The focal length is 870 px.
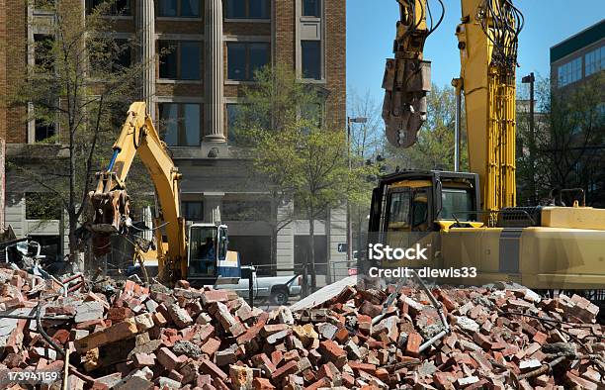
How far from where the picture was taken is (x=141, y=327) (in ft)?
29.9

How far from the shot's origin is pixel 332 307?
1037 cm

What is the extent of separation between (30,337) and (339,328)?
3.34m

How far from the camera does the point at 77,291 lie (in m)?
11.4

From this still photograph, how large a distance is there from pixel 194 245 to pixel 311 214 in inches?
555

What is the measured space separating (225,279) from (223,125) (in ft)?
69.2

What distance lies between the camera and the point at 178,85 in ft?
144

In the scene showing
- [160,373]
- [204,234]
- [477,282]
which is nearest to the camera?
[160,373]

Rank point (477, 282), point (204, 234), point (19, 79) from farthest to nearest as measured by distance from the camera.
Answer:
point (19, 79)
point (204, 234)
point (477, 282)

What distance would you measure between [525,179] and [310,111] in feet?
32.3

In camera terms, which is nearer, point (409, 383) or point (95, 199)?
point (409, 383)

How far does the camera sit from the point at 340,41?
4334 centimetres

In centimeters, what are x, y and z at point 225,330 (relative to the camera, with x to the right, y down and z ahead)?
(-82, 145, 936)

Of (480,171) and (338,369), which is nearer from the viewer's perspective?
(338,369)

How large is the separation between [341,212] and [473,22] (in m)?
23.3

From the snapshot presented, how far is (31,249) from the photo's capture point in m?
29.1

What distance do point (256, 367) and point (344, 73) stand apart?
3505cm

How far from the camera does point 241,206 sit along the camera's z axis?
137ft

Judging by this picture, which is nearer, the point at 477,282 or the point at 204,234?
the point at 477,282

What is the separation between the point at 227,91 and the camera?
43.8 meters

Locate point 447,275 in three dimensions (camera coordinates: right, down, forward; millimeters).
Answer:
(2256, 1255, 13602)

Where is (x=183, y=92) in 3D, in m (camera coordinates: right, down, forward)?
(-5.99, -5.14, 43.91)

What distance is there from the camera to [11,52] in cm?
3844
